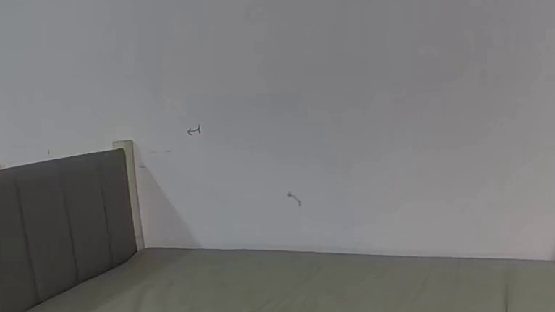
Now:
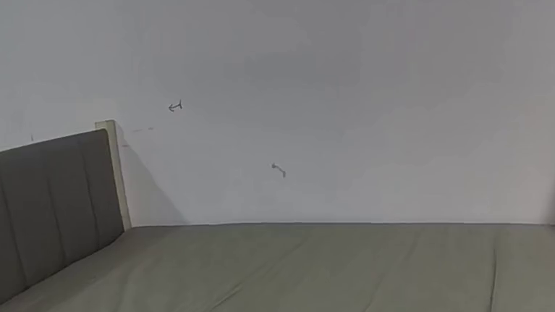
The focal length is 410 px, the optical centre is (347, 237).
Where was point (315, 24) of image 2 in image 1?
[336, 57]
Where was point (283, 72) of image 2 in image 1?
[302, 102]
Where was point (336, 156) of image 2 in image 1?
[352, 188]
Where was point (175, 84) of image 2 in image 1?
[195, 108]
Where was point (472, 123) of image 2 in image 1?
[487, 159]
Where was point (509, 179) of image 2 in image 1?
[522, 216]
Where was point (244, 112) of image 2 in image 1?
[263, 140]
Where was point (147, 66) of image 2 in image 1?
[167, 89]
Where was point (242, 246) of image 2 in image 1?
[256, 273]
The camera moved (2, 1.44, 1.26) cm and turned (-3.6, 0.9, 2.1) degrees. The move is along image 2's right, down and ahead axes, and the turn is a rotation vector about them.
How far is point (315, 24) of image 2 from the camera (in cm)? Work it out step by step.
Same point in image 1: (336, 57)
Lens distortion: too large to triangulate
Depth by eye: about 106.8 cm
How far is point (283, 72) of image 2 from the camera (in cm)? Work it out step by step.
Same point in image 1: (302, 102)
Lens distortion: too large to triangulate
Depth by eye: about 112.7 cm
